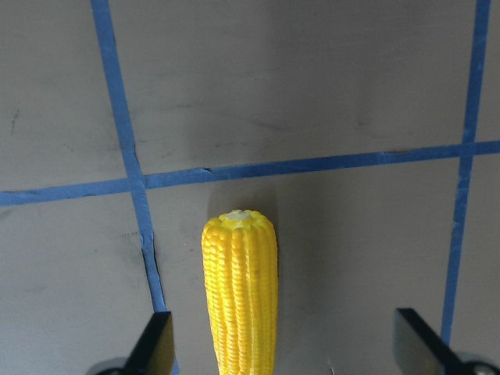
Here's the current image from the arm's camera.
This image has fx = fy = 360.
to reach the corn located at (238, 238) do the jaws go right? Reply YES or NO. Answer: NO.
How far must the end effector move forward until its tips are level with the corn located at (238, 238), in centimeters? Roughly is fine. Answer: 7 cm more.
